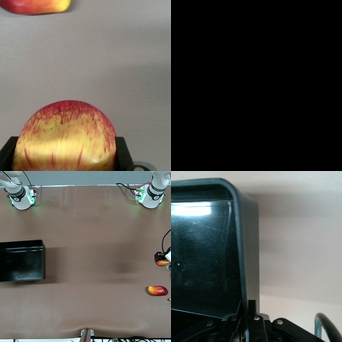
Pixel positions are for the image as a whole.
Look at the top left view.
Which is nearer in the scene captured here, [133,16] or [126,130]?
[133,16]

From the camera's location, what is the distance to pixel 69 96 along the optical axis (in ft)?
1.381

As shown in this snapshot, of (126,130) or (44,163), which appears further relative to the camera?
(126,130)

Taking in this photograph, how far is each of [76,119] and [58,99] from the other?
0.950 ft

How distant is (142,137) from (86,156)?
34.9 centimetres

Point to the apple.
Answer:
(63, 152)

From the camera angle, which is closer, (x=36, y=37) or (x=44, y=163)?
(x=44, y=163)

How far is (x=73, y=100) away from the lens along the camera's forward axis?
0.158 m

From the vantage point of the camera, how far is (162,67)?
411 millimetres

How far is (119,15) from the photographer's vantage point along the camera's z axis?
1.262ft

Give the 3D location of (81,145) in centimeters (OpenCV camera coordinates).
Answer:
(-0.2, 3.0, 12.2)

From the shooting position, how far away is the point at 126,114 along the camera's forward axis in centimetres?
43.4

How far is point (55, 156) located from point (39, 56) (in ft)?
0.983

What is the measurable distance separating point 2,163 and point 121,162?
0.209 feet

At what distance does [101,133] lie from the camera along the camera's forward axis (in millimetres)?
133

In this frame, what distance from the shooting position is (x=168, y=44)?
400 mm

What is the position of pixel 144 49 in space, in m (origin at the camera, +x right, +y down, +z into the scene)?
(0.102, -0.062, 0.402)

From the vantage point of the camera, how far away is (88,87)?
417mm
